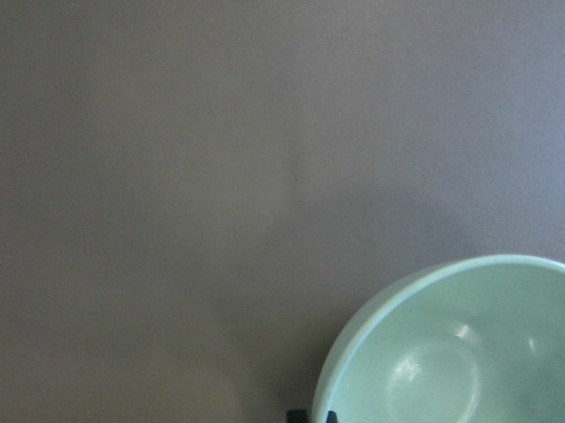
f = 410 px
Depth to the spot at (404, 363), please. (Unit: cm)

Roughly 18.5 centimetres from the viewpoint.

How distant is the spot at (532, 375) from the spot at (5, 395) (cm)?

Straight line: 22.5 centimetres.

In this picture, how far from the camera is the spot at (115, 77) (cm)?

Estimated at 17.7 centimetres.

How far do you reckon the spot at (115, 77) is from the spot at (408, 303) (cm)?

Best guess: 16.0 centimetres.

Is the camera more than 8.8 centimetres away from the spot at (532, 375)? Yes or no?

Yes

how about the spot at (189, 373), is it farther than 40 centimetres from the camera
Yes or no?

No

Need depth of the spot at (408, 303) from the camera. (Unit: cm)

I'd estimate 17.7 centimetres.

